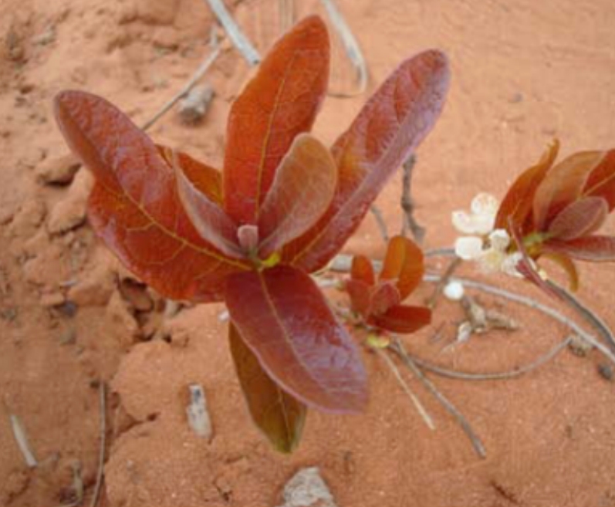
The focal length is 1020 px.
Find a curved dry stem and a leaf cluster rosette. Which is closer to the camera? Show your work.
Curved dry stem: pixel (495, 374), depth ~ 35.8 cm
Leaf cluster rosette: pixel (261, 214), depth ~ 26.8 cm
Comparison: 26.8 < 35.8
Closer: leaf cluster rosette
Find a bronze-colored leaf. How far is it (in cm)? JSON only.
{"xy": [273, 115], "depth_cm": 26.5}
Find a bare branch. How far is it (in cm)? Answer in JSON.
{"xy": [440, 397], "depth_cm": 34.6}
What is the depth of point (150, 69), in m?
0.49
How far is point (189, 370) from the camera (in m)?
0.36
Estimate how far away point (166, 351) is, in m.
0.37
